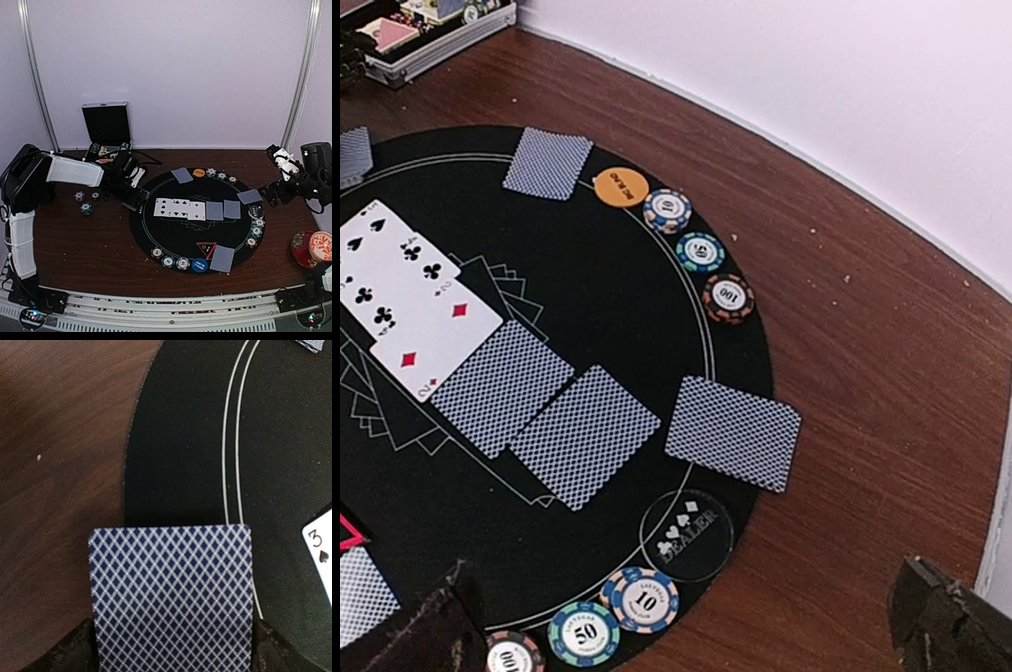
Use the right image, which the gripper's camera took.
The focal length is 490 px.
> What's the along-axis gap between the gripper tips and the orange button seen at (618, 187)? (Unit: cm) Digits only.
37.1
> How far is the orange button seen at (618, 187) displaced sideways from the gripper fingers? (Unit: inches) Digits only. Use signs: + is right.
-2.4
